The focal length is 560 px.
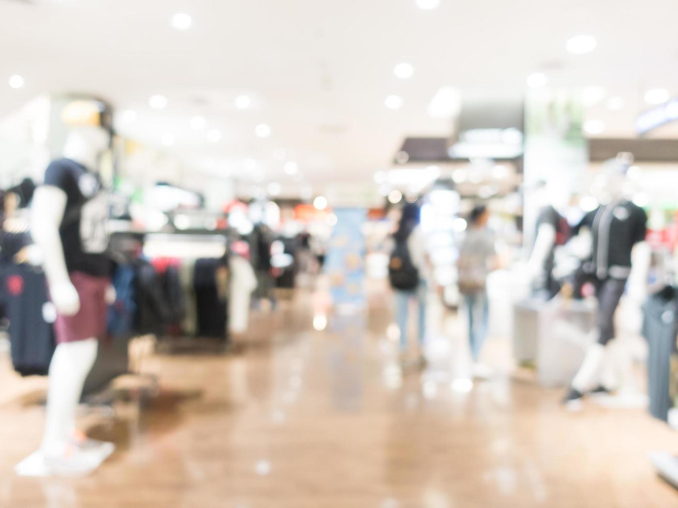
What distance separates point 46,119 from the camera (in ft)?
26.8

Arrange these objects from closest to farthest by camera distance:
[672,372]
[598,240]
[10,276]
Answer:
1. [672,372]
2. [10,276]
3. [598,240]

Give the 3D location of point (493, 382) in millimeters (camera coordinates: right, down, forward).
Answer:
(1317, 1103, 4788)

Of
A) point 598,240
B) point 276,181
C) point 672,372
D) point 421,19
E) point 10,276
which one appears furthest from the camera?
point 276,181

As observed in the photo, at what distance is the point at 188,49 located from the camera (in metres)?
5.75

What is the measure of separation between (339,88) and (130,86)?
2731mm

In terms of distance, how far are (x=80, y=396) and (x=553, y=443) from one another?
9.77ft

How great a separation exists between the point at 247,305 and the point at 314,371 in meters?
1.37

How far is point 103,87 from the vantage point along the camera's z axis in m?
7.40

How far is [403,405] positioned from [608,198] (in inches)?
85.8

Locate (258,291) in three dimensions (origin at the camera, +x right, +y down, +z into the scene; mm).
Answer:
(-1336, 613, 9208)

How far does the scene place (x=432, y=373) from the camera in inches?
201

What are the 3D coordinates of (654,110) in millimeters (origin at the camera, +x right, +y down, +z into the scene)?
(3431, -1563, 6094)

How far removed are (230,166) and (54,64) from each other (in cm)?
963

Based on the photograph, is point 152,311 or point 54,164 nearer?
point 54,164

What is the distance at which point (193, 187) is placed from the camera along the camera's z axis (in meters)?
17.1

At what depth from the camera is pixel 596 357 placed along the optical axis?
4.14 meters

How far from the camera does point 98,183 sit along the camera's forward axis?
298 cm

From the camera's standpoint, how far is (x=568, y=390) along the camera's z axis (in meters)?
4.45

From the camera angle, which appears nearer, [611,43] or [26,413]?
[26,413]

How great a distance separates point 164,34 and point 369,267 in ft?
48.2

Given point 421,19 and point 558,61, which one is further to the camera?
point 558,61

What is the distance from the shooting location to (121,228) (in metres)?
4.63
